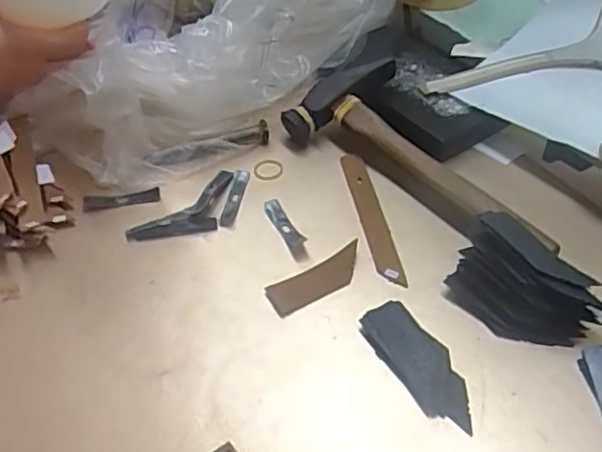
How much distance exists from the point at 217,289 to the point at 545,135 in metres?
0.234

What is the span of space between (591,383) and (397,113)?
0.233 metres

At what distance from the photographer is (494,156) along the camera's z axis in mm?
453

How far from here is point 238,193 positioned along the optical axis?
443 mm

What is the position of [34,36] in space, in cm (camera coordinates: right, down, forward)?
(-18.8, -13.4, 44.5)

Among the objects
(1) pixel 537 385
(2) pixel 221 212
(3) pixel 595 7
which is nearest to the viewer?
(1) pixel 537 385

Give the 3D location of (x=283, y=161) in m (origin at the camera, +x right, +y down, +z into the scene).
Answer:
(-0.013, -0.048, 0.466)

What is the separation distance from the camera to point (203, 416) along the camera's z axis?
0.330 metres

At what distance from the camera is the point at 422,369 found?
0.337 metres

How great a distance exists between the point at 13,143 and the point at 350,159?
24.6 centimetres

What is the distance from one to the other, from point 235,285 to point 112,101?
154 millimetres

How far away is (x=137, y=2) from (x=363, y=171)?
0.887 feet

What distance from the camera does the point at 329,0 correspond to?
1.613ft

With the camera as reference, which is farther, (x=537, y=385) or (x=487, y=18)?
(x=487, y=18)

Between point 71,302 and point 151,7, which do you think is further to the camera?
point 151,7

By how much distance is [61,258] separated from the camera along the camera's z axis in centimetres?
41.4

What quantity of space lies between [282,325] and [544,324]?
0.145 m

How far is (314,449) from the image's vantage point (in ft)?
1.037

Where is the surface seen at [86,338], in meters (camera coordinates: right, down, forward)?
(-0.125, 0.065, 0.369)

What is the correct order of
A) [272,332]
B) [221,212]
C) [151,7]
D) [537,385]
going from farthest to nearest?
1. [151,7]
2. [221,212]
3. [272,332]
4. [537,385]

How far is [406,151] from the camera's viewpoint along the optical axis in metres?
0.439

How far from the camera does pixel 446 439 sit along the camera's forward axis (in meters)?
0.315

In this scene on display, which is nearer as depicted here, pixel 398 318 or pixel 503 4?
pixel 398 318
